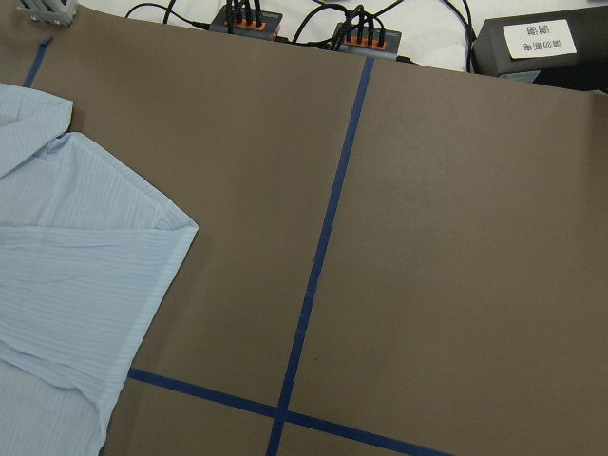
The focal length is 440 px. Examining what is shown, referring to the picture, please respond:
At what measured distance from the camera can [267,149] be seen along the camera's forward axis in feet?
1.61

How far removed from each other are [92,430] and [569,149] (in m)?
0.56

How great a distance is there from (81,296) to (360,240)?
297 millimetres

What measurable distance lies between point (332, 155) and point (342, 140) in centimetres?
2.1

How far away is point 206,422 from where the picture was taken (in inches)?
16.52

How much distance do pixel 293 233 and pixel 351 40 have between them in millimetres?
305

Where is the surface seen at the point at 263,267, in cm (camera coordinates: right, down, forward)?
(-4.3, 4.3, 45.7)

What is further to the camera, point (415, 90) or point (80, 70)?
point (80, 70)

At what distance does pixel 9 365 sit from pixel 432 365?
16.56 inches

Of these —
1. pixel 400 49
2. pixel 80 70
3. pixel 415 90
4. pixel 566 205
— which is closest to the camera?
pixel 566 205

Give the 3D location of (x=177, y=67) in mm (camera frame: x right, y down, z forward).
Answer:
(-154, -191, 528)

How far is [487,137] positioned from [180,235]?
1.141 ft

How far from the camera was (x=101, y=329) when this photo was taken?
44.5cm

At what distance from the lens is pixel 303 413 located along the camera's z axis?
41.6 cm

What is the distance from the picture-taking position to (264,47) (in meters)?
0.53

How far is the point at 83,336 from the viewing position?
44.4 centimetres

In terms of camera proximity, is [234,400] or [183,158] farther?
[183,158]

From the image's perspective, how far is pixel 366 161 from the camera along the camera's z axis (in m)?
0.48

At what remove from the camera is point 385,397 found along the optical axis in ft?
1.36

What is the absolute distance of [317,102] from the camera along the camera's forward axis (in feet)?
1.65

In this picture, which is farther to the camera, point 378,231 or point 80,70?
point 80,70

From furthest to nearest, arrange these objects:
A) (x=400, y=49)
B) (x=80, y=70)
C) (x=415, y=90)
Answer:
(x=400, y=49), (x=80, y=70), (x=415, y=90)

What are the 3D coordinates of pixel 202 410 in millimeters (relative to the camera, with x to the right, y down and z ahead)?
(-98, 177, 423)
